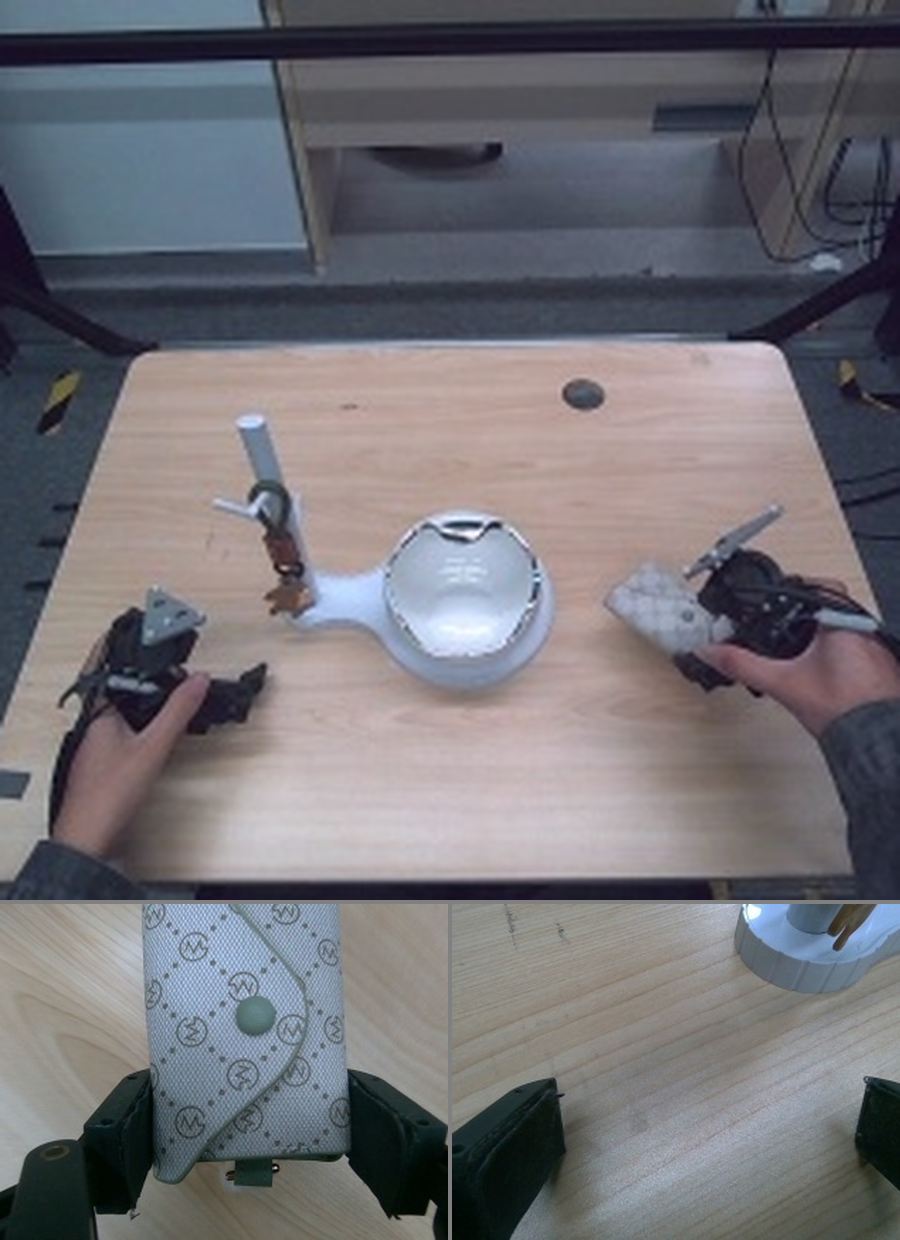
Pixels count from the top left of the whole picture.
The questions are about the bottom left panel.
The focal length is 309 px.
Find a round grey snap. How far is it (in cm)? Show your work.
Location: (255, 1015)
Endpoints: (255, 996), (255, 1035)
Size in the image = 1035 − 996 = 39 px
Real size ≈ 1.0 cm
Depth = focal length × real size ÷ size in the image = 309 × 1.0 ÷ 39 = 7.9 cm
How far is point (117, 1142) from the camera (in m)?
0.067
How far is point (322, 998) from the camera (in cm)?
8.4
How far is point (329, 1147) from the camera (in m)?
0.085
